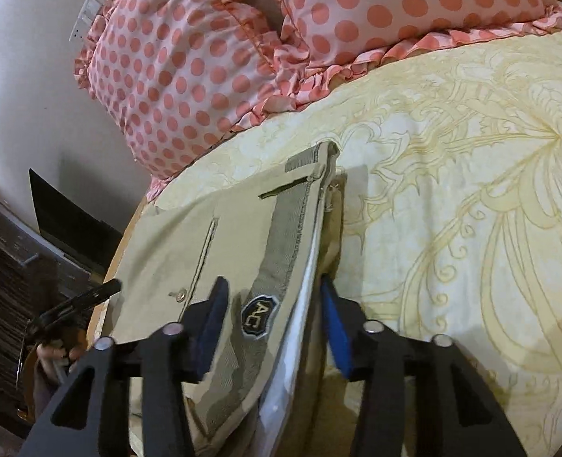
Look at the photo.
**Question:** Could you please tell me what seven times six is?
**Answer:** Seven times six is forty-two.

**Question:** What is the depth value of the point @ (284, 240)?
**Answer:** 114 millimeters

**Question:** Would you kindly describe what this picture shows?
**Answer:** A black gripper is positioned around a khaki garment-like item on a bed with a pale patterned cover and ruffled pillows.

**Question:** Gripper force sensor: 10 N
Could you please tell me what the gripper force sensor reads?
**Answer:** 10 N

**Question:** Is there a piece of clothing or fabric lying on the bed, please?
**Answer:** Yes, a khaki piece of fabric is lying on the bed.

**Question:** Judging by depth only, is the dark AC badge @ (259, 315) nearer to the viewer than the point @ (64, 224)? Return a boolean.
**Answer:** true

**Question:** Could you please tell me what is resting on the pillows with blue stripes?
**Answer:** The pillows have polka dots, not blue stripes.

